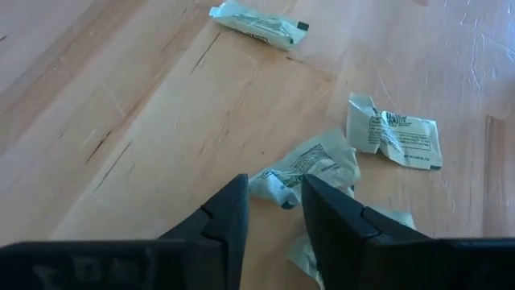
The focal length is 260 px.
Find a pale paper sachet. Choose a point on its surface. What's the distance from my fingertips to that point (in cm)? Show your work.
Where the fingertips would meet: pixel (282, 188), depth ≈ 10.9 cm
Pale paper sachet: pixel (403, 135), depth ≈ 13.7 cm
Forward = object depth - fingertip depth = 13.7 - 10.9 = 2.8 cm
Right of the fingertips ≈ 6.7 cm
Down from the fingertips ≈ -2.3 cm
Straight-line distance = √(forward² + right² + down²) = √(2.8² + 6.7² + (-2.3)²) = 7.6 cm
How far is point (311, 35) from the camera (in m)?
0.170
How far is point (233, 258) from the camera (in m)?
0.073
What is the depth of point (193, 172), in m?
0.126
